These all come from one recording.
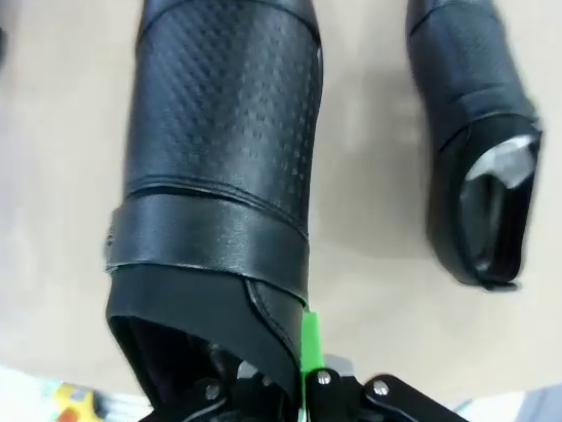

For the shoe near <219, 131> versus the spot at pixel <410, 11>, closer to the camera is the shoe near <219, 131>.
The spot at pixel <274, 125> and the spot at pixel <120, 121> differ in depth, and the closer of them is the spot at pixel <274, 125>.
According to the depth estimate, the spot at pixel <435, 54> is 23 cm from the camera.
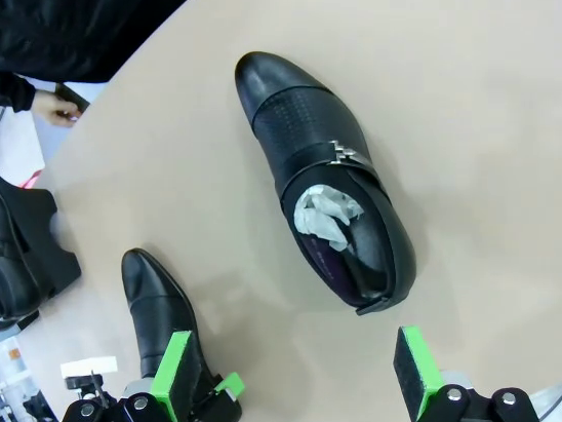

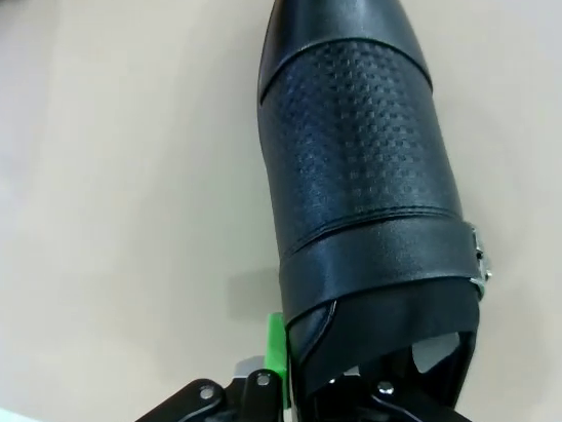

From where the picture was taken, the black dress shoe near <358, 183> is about 11 cm away.
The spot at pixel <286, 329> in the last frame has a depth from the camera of 12 cm.
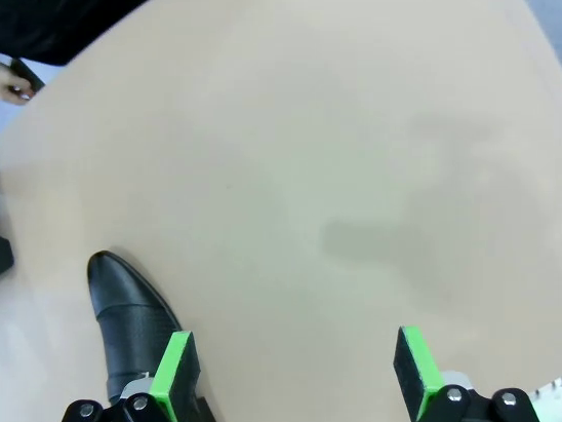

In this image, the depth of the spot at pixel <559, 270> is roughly 30 cm.
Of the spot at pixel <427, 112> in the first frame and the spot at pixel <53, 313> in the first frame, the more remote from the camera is the spot at pixel <53, 313> in the first frame.
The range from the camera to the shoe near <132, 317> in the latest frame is 37 cm.
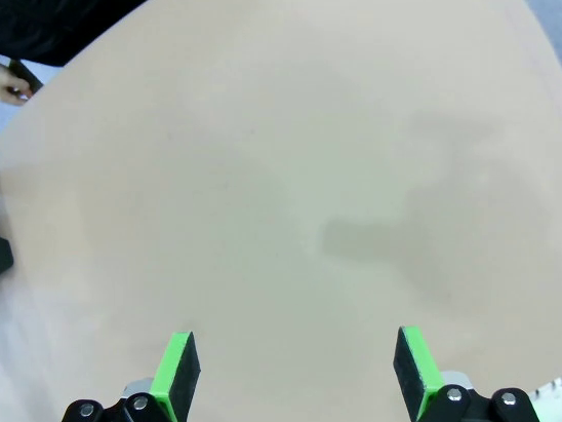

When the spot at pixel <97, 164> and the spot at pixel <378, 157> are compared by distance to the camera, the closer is the spot at pixel <378, 157>.
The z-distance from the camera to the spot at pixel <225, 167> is 38 cm.
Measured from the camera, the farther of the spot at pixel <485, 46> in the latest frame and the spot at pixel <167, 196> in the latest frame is the spot at pixel <167, 196> in the latest frame.
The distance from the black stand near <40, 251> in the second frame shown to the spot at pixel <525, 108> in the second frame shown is 65 cm.
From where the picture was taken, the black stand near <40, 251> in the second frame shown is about 49 cm away.
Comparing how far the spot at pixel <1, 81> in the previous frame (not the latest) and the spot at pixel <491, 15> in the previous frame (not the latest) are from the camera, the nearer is the spot at pixel <491, 15> in the previous frame (not the latest).
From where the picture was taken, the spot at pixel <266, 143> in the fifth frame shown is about 36 cm away.
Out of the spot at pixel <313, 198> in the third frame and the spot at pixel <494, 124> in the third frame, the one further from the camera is the spot at pixel <494, 124> in the third frame.
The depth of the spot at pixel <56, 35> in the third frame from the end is 21 cm.
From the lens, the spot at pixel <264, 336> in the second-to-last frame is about 38 cm away.
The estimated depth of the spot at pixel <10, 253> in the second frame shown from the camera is 45 cm.
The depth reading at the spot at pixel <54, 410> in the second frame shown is 71 cm.
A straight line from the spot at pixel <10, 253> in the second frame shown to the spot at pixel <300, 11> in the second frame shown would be 51 cm long.
